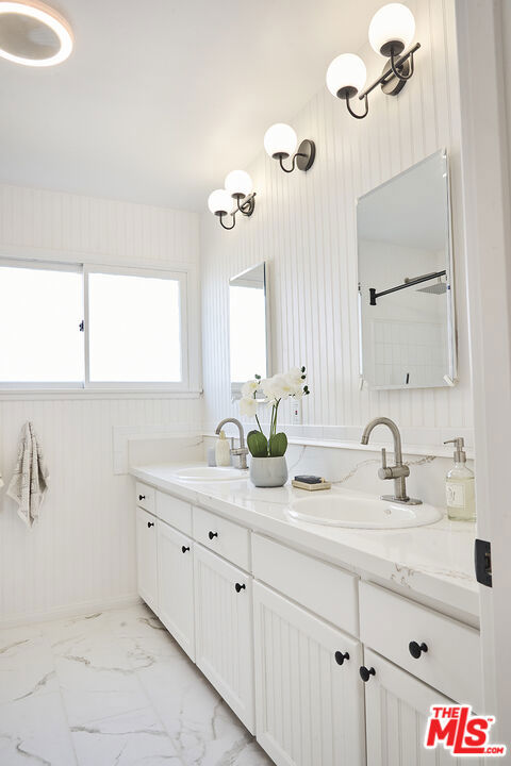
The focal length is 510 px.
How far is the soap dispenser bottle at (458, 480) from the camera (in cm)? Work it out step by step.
Edge pixels: (457, 437), (461, 521)
Physical span ≈ 21.5 cm
Apparent span = sqrt((461 - 457)^2 + (521 - 437)^2) = 84 px
Depth = focal length * physical span / apparent span = 510 * 21.5 / 84 = 130.5 cm
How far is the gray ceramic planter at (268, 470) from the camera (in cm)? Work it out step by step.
Edge pixels: (249, 472), (288, 472)
Physical span ≈ 14.9 cm
Apparent span = 288 - 249 = 39 px
Depth = focal length * physical span / apparent span = 510 * 14.9 / 39 = 194.8 cm
